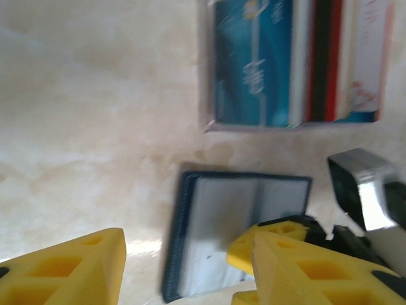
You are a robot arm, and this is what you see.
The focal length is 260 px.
- how far up or down should you move the gripper, in its own frame, to line up on the credit cards at (252, 58)? Reply in plain English.
- Just 48 mm up.
- How far forward, along the gripper's axis, is the credit cards at (252, 58) from the tips of the jaws? Reply in plain English.
- About 116 mm.
- Looking at the image, is the credit cards at (252, 58) situated on the gripper's left or right? Reply in plain English.
- Looks like right.
